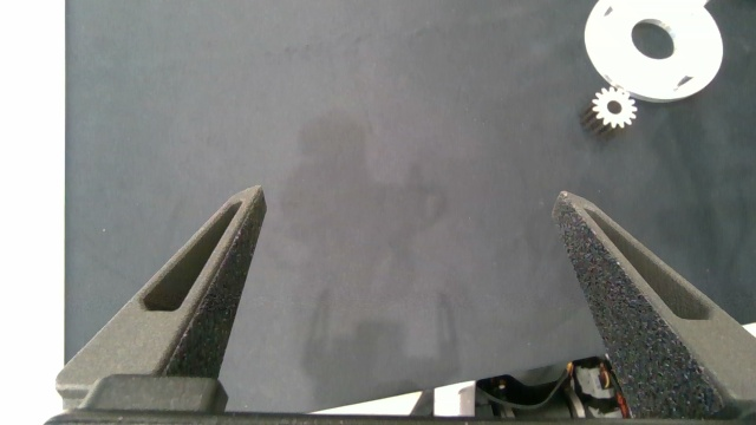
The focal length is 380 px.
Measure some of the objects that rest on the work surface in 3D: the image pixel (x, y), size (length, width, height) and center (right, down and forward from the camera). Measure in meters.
- small metal gear: [611, 109], [0.041, 0.038, 0.027], [0.224, -0.097, 0.374] m

